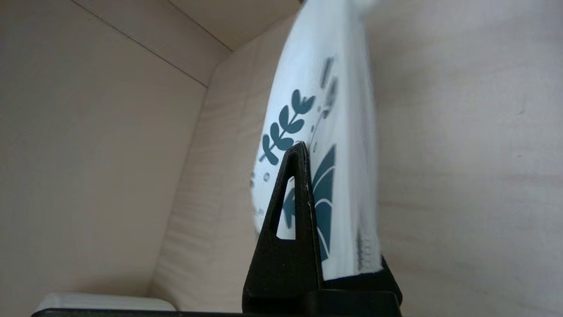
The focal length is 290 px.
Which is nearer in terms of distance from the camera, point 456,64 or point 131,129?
point 456,64

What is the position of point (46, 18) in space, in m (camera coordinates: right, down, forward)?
(-0.250, -0.154, 0.300)

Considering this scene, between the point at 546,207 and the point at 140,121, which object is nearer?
the point at 546,207

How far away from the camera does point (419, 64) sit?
7.41 inches

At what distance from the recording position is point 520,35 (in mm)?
157

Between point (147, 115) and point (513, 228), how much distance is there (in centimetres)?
36.7

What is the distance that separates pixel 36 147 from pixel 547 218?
1.292ft

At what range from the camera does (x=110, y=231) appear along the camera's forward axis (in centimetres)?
31.0

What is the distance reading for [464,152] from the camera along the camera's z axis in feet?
0.494

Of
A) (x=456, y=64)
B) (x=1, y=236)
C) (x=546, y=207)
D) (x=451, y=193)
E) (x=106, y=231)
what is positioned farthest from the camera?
(x=106, y=231)

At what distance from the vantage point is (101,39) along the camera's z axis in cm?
33.3

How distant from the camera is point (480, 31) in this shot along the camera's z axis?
0.170m

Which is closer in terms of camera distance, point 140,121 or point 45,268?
point 45,268

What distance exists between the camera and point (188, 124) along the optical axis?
386mm

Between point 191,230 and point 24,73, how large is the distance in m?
0.228

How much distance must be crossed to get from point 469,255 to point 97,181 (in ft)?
1.117

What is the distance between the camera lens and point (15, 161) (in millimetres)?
269

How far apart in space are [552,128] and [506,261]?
0.067m

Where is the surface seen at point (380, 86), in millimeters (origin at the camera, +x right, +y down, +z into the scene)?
(70, -55, 203)

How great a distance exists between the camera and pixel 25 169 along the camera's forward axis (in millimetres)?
273

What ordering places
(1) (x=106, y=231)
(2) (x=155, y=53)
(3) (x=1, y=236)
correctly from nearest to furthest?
(3) (x=1, y=236) → (1) (x=106, y=231) → (2) (x=155, y=53)

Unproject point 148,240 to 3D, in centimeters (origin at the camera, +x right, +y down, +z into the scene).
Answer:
(-15.5, 9.0, 33.0)

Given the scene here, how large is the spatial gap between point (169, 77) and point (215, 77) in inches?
2.42
